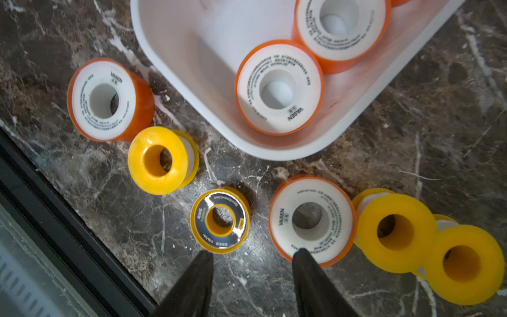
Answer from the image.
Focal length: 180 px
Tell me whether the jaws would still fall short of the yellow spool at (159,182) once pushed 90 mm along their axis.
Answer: no
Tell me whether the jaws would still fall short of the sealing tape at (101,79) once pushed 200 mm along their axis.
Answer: no
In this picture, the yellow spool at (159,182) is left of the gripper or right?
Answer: left
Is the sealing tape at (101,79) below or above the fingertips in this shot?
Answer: above
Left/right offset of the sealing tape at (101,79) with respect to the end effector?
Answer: left 14.3 cm
